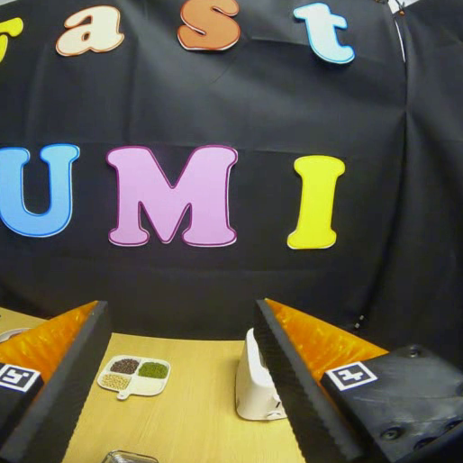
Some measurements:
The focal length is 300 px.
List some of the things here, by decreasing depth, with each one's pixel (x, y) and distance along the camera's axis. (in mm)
cream letter A: [95, 29]; 838 mm
purple letter M: [202, 187]; 822 mm
yellow letter I: [319, 174]; 822 mm
white divided tray: [138, 385]; 515 mm
white toaster: [257, 397]; 362 mm

